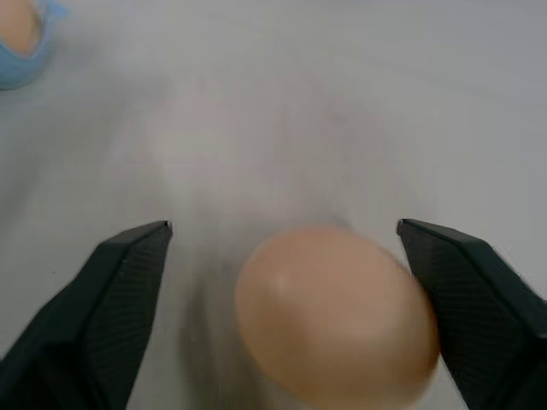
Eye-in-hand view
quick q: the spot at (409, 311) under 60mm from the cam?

No.

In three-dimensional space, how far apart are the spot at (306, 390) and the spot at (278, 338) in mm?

12

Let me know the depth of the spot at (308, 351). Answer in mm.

70

